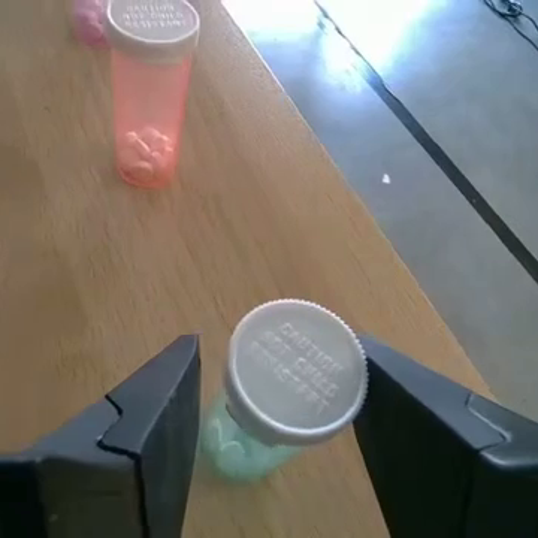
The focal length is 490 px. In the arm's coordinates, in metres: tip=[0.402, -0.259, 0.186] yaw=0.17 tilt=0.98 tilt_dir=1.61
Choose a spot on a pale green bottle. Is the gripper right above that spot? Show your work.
Pale green bottle: pixel (280, 392)
Spot straight below the gripper: (281, 353)
Offset right in the image ≈ -0.007 m
Offset up in the image ≈ -0.017 m
Image right, in the arm's axes = (cos(yaw), sin(yaw)) = (cos(0.17), sin(0.17)) = (0.986, 0.169)
Image up, in the arm's axes = (-sin(yaw), cos(yaw)) = (-0.169, 0.986)
Move = offset right × image right + offset up × image up = -0.007 × (0.986, 0.169) + (-0.017) × (-0.169, 0.986) = (-0.004, -0.018) m
Goal = tip + move = (0.402, -0.259) + (-0.004, -0.018) = (0.398, -0.277) m
Distance to move = √((-0.004)² + (-0.018)²) = 0.018 m
Lined up (within 0.02 m)? 0.018 < 0.02, so yes
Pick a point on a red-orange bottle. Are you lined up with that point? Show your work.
Red-orange bottle: pixel (150, 91)
Spot straight below the gripper: (281, 353)
Offset right in the image ≈ -0.038 m
Offset up in the image ≈ 0.082 m
Image right, in the arm's axes = (cos(yaw), sin(yaw)) = (cos(0.17), sin(0.17)) = (0.986, 0.169)
Image up, in the arm's axes = (-sin(yaw), cos(yaw)) = (-0.169, 0.986)
Move = offset right × image right + offset up × image up = -0.038 × (0.986, 0.169) + 0.082 × (-0.169, 0.986) = (-0.051, 0.074) m
Goal = tip + move = (0.402, -0.259) + (-0.051, 0.074) = (0.351, -0.185) m
Distance to move = √((-0.051)² + 0.074²) = 0.090 m
Lined up (within 0.02 m)? 0.090 ≥ 0.02, so no
